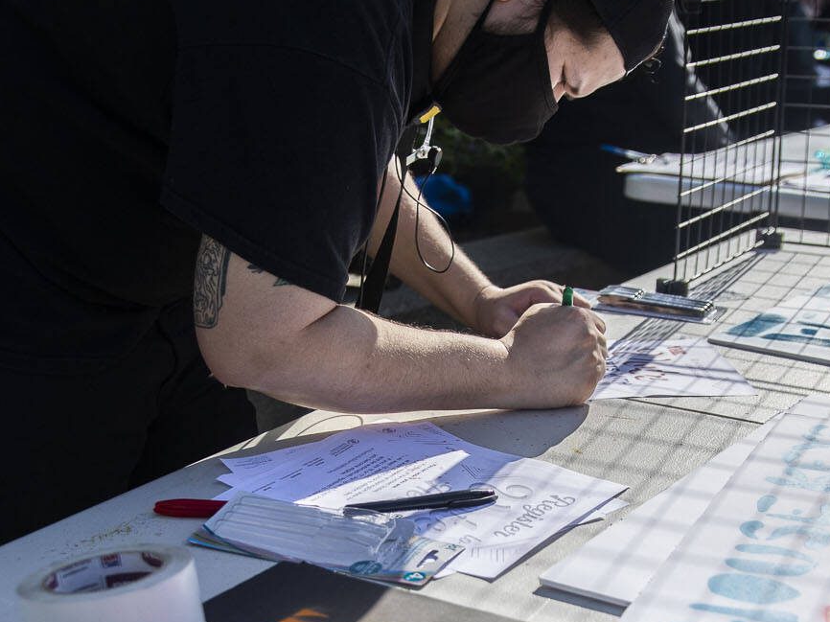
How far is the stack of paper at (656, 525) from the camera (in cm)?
116.0
